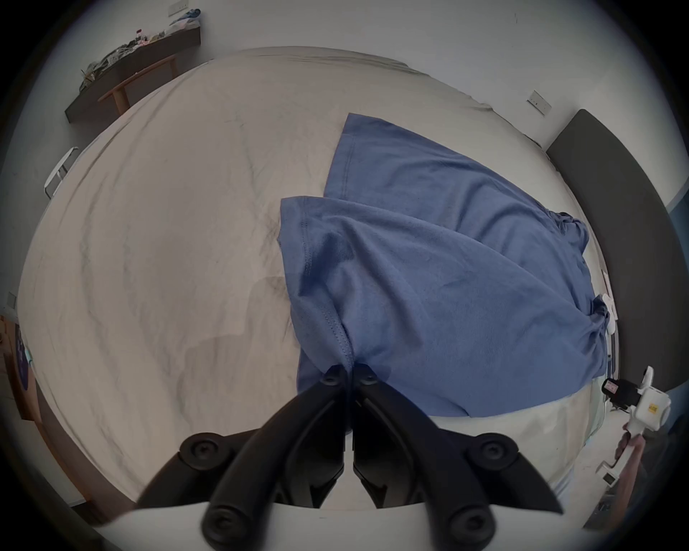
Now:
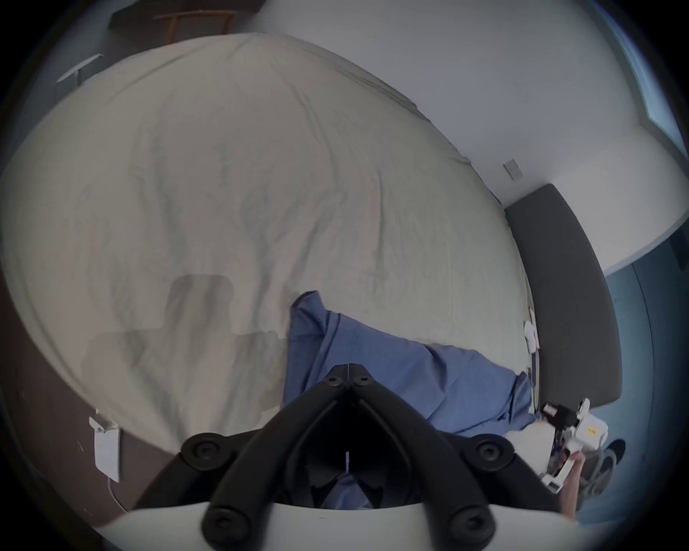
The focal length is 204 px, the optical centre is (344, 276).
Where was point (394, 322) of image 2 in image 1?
hidden
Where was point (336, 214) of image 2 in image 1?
[257, 274]
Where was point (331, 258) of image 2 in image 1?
[252, 350]
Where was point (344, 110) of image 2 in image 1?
[294, 101]
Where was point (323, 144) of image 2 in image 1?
[249, 164]
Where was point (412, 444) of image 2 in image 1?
on the gripper
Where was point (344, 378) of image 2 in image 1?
on the gripper
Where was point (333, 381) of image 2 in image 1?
on the gripper
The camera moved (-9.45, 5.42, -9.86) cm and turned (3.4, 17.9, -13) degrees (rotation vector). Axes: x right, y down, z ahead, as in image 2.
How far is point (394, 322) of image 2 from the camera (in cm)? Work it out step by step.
Match in image 1: hidden, so can't triangulate
Depth by eye ~ 20.7 cm
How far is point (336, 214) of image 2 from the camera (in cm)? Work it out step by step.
Match in image 1: (257, 274)
Lens distortion: small
Corrected for the turn = (257, 274) rotated by (-3.4, -17.9, 13) degrees = (170, 255)
Parallax in x = 170 - 336 = -166 px
Pixels from centre = 170 - 344 = -174 px
Depth = (focal length * move right - pixels from centre * move ahead) / parallax = (204 * (-9.45) - (-174) * (-9.86)) / (-166) = (-1927.8 - 1715.64) / (-166) = -3643.44 / (-166) = 21.9 cm
